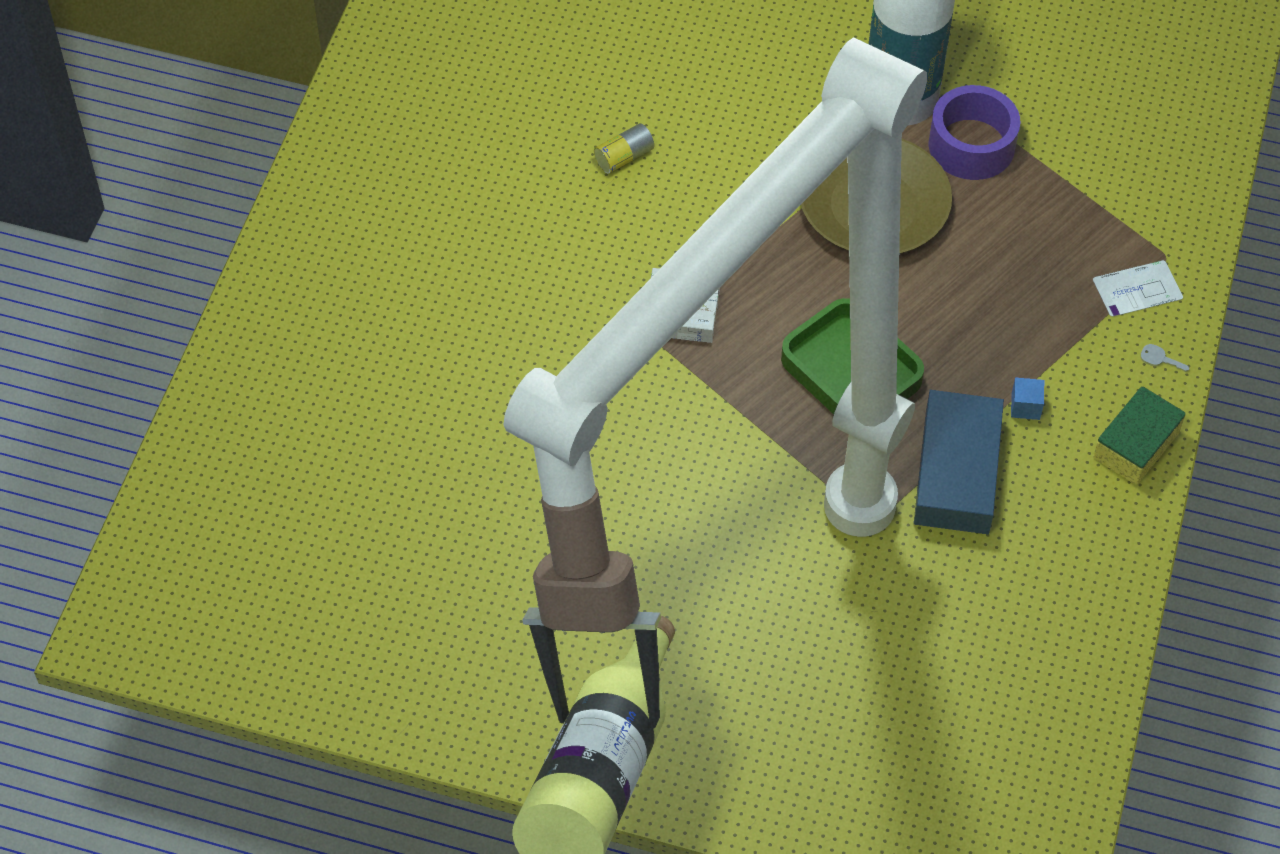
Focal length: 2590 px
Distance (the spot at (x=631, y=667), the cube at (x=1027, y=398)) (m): 0.7
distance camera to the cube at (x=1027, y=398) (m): 2.7
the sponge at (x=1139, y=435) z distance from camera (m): 2.7
